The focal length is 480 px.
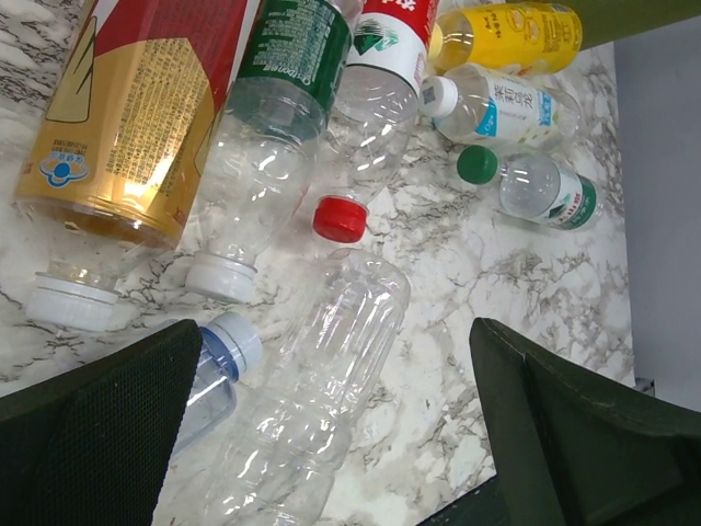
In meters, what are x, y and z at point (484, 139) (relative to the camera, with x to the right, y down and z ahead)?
(0.114, -0.105, 0.404)

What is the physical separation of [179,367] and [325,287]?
19.8 centimetres

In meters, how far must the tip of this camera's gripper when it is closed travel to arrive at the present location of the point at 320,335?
0.176

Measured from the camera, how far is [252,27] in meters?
0.244

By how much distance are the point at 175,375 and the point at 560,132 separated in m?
0.446

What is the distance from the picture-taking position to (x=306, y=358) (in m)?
0.313

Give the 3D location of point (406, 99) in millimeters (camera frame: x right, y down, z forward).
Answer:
(36, -104, 302)

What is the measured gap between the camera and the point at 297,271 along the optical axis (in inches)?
12.29

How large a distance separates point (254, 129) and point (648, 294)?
76.0 cm

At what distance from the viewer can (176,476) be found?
252 millimetres

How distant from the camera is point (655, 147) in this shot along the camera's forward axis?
0.749 meters

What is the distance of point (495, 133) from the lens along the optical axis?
40.0cm

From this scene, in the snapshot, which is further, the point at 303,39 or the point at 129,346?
the point at 303,39

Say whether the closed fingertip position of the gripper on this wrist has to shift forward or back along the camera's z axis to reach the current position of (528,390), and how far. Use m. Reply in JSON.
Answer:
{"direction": "back", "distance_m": 0.048}

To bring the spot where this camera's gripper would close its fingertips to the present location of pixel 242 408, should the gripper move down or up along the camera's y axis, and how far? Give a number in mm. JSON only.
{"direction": "down", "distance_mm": 65}

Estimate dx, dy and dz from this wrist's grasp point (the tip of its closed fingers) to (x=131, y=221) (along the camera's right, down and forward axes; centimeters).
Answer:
(-7.9, -3.6, 3.5)

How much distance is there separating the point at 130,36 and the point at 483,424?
41.6 cm

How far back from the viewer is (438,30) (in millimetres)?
370

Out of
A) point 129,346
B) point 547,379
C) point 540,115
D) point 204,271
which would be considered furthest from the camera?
point 540,115

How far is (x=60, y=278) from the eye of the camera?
18.4 centimetres

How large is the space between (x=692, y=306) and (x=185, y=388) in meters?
0.823

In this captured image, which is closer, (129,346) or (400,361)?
(129,346)

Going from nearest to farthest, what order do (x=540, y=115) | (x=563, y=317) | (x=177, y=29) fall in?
(x=177, y=29) → (x=540, y=115) → (x=563, y=317)

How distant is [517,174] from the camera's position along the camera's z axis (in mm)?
441

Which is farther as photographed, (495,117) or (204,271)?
(495,117)

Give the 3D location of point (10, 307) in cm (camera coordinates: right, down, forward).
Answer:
(-14.9, 1.9, 20.8)

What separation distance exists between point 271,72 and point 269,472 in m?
0.231
